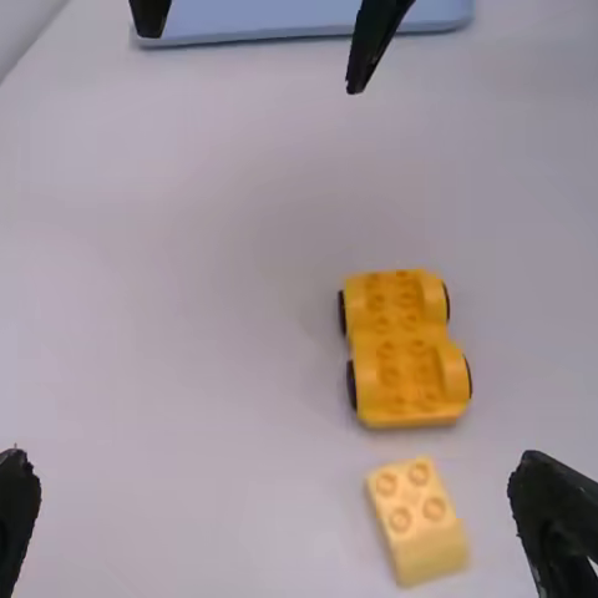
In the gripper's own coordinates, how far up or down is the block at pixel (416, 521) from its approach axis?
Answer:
Move the gripper 105mm down.
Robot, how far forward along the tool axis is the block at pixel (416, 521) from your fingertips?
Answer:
Looks like 77mm.
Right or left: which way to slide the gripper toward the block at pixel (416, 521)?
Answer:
Confirmed: right.
